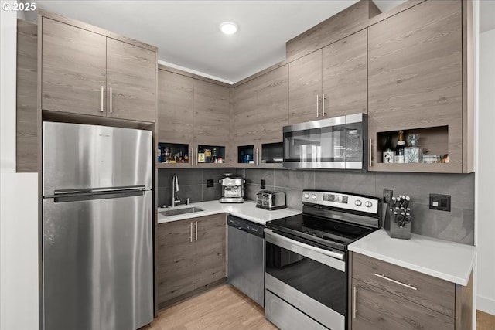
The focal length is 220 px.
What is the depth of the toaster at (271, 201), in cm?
253.5
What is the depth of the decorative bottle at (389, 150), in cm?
165.5
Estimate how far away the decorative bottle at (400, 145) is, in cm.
162.5
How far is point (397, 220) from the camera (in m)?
1.528
